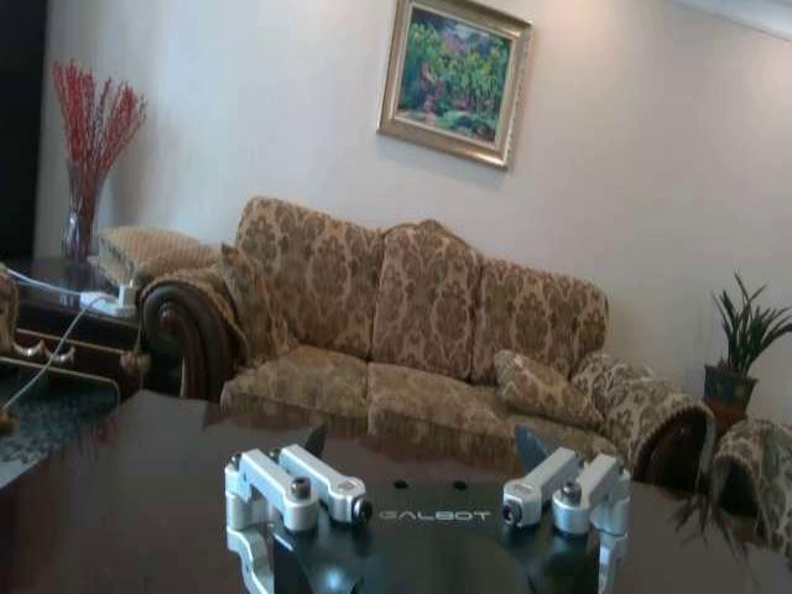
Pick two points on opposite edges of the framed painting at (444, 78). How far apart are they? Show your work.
True span ≈ 77.4 cm
Edges: (388, 69), (520, 90)
Span in pixels = √((520 − 388)² + (90 − 69)²) = 134 px
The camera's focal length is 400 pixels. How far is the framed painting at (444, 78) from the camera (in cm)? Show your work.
Depth = focal length × true span / span in pixels = 400 × 77.4 / 134 = 231.0 cm
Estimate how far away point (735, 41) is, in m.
2.444
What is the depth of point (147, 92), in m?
2.200
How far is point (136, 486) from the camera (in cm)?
68.3
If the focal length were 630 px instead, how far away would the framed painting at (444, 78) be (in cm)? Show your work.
Depth = focal length × true span / span in pixels = 630 × 77.4 / 134 = 363.9 cm
